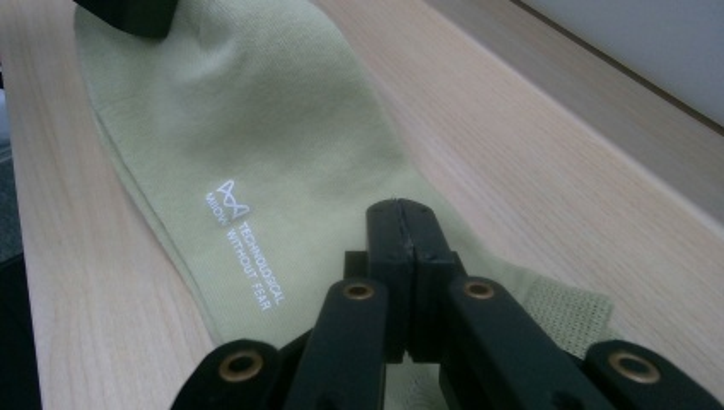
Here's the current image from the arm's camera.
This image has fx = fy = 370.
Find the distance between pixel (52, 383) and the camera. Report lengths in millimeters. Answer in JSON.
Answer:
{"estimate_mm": 105}
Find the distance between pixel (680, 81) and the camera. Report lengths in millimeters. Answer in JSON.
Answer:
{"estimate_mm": 131}
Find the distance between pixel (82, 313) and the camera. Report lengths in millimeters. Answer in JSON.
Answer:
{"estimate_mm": 115}
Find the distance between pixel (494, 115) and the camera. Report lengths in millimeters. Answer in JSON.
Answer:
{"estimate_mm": 143}
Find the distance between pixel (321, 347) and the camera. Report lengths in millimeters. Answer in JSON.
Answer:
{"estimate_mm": 52}
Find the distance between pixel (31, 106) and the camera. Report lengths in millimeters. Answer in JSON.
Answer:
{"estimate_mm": 163}
